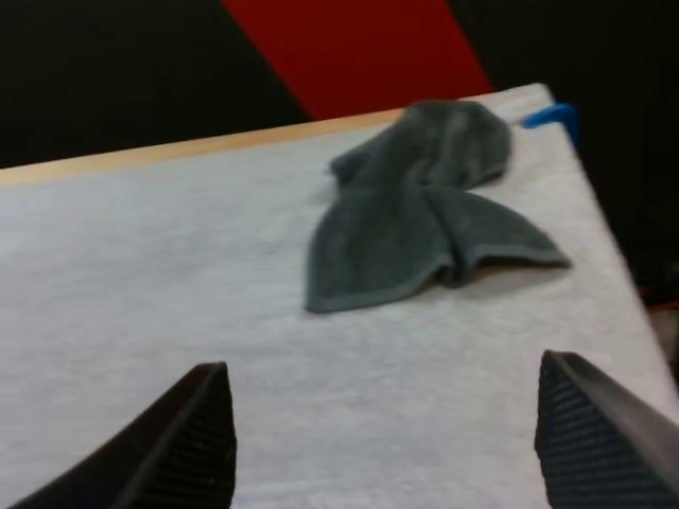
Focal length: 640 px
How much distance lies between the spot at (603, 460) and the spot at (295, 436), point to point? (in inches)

14.6 inches

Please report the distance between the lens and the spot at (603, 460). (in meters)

0.094 meters

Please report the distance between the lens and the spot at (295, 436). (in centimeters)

44.7 centimeters

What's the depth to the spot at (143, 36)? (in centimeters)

98.0 centimeters

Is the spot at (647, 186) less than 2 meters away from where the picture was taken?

Yes

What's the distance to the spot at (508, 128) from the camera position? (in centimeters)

65.3 centimeters

